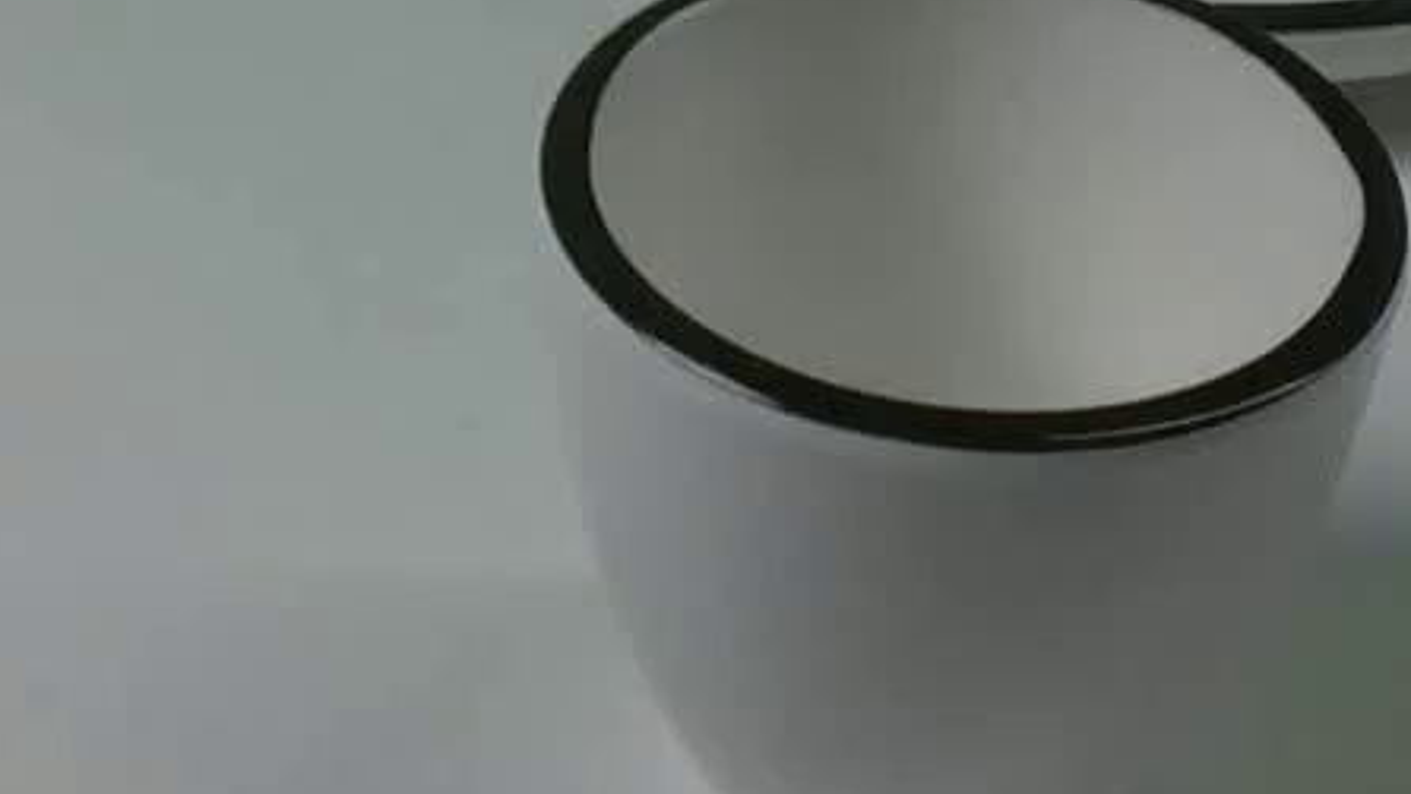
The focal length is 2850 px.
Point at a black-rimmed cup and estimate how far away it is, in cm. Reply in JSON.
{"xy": [982, 229], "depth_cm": 29.5}
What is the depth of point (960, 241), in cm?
29.7
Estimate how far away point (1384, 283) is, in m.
0.244
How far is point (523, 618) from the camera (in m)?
0.321
